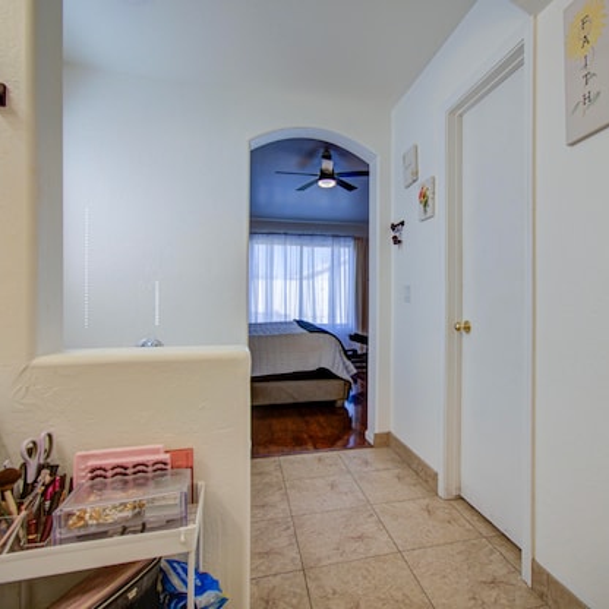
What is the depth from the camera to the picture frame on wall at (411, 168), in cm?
251.3
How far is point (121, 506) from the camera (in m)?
0.79
